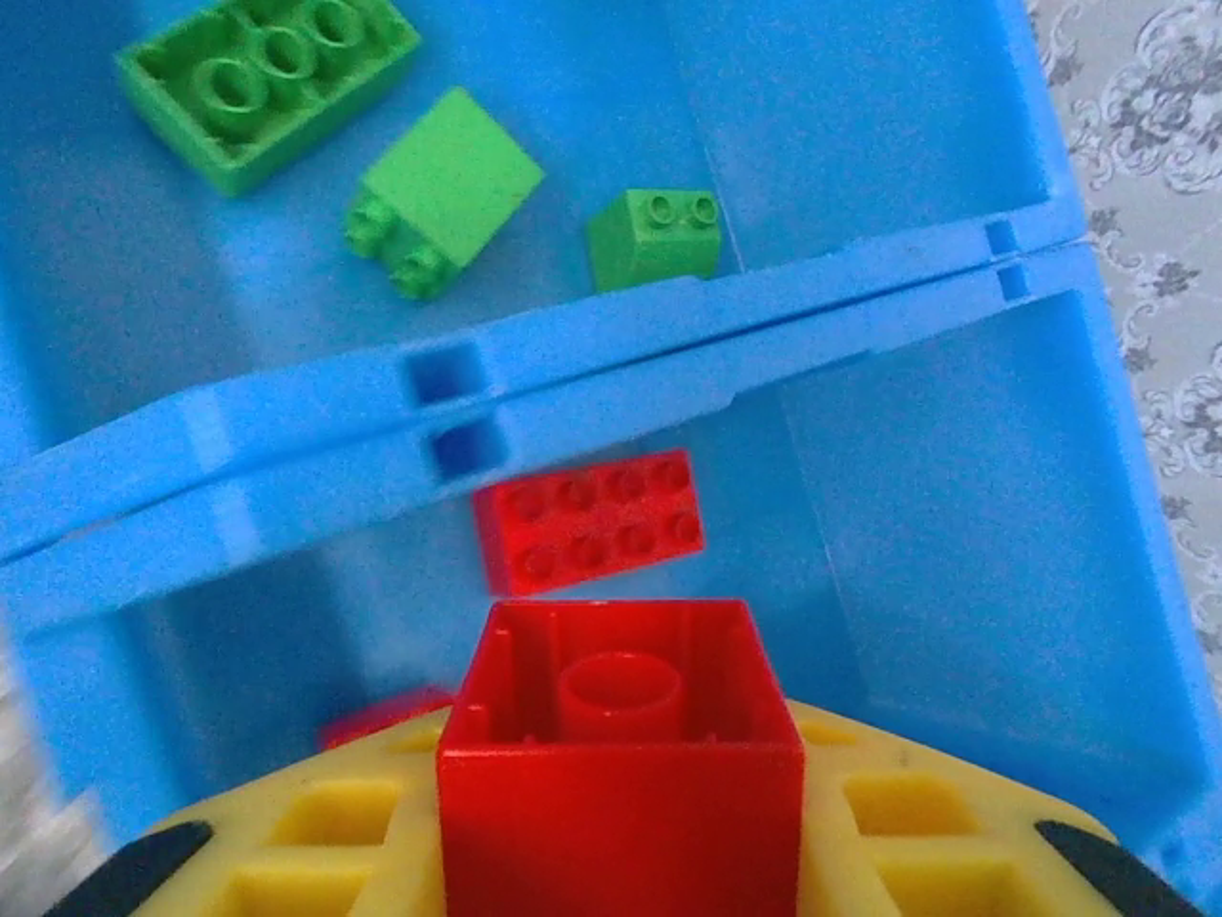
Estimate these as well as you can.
### A rangefinder aimed at the divider at column 573, row 373 accidentally measured the flat red lego at column 587, row 520 instead. Is the resulting reading for the divider at column 573, row 373 too high or too low?
[A] too high
[B] too low
[A]

### When painting this scene from back to front, would the divider at column 573, row 373 be painted after the flat red lego at column 587, row 520?
[A] no
[B] yes
[B]

